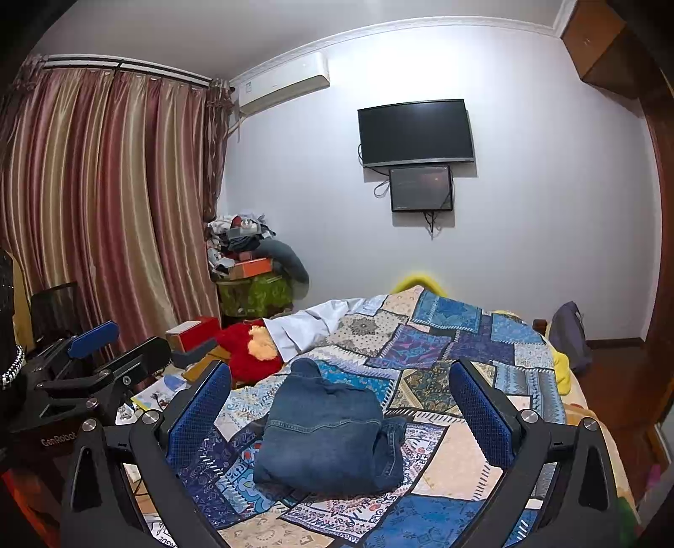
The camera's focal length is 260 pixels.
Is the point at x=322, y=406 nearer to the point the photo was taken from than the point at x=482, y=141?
Yes.

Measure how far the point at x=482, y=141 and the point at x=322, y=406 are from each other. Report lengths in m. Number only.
1.72

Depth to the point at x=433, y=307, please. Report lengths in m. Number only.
0.96

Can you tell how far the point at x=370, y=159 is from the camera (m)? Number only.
1.58

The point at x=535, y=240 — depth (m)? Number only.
1.32

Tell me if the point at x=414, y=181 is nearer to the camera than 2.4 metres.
Yes.

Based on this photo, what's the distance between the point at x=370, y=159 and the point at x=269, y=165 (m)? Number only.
0.90

